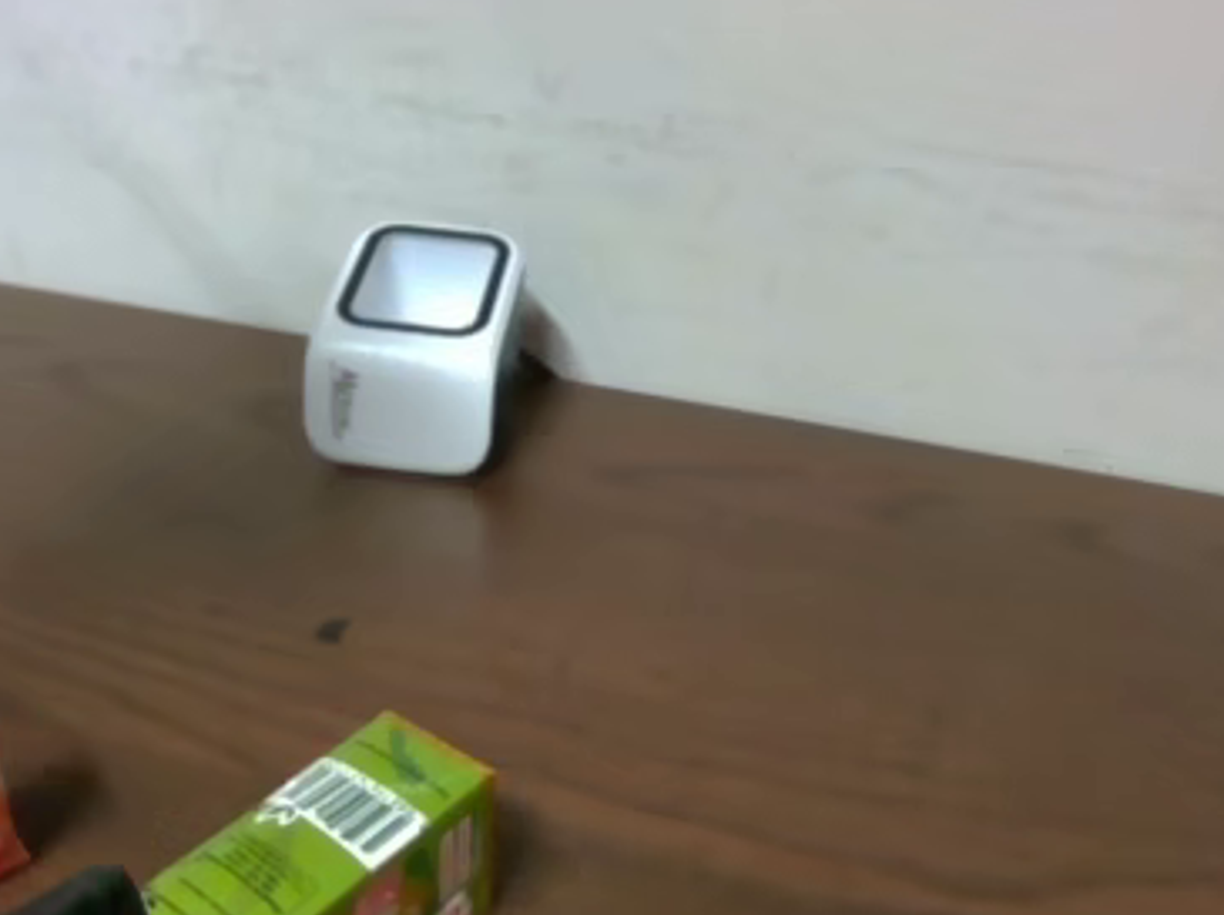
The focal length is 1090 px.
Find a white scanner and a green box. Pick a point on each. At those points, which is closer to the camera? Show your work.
White scanner: at (414, 333), depth: about 48.3 cm
Green box: at (320, 906), depth: about 22.1 cm
Compare the depths: 22.1 < 48.3
Closer to the camera: green box
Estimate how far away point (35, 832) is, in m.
0.305
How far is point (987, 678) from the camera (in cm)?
41.1
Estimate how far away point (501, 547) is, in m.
0.459
